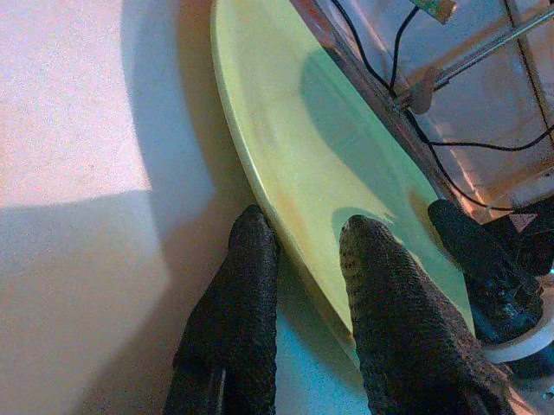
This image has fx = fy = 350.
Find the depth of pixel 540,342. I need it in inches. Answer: 8.7 inches
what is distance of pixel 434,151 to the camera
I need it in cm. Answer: 64.4 centimeters
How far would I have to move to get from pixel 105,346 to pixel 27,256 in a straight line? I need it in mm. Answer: 23 millimeters
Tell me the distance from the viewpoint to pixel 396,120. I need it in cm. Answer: 53.2 centimeters
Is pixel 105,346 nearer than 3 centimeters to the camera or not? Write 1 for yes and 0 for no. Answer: 0
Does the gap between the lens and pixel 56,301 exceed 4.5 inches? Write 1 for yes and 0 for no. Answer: 0
